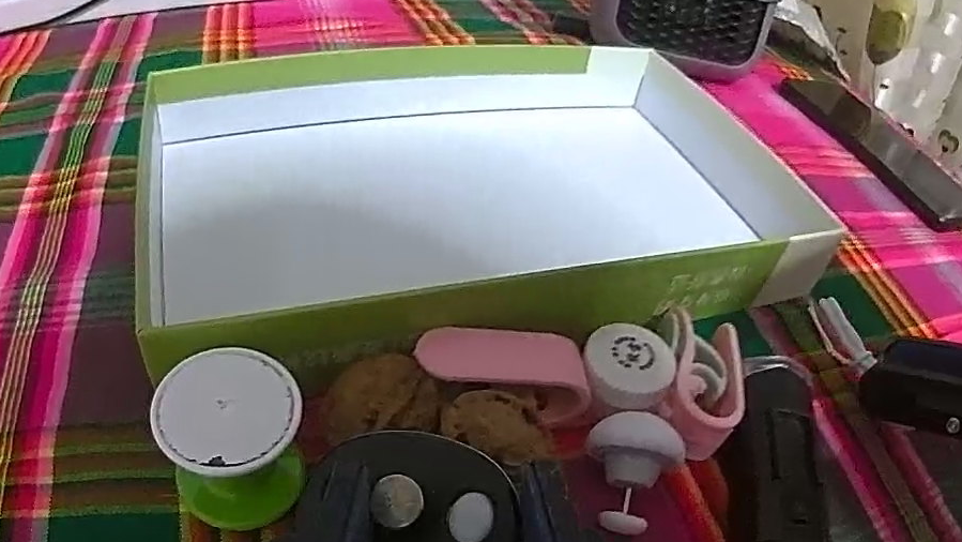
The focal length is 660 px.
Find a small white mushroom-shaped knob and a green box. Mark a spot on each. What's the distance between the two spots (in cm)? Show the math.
Small white mushroom-shaped knob: pixel (636, 447), depth ≈ 15.6 cm
Green box: pixel (326, 206), depth ≈ 24.0 cm
Difference across the image ≈ 11.6 cm
Depth difference = 24.0 - 15.6 = 8.4 cm
Straight-line distance = √(difference across the image² + depth difference²) = √(11.6² + 8.4²) = 14.3 cm
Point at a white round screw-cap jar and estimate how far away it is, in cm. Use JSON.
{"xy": [226, 408], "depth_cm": 13.8}
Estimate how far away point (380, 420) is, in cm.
15.3
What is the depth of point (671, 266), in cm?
18.9
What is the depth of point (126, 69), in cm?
31.6
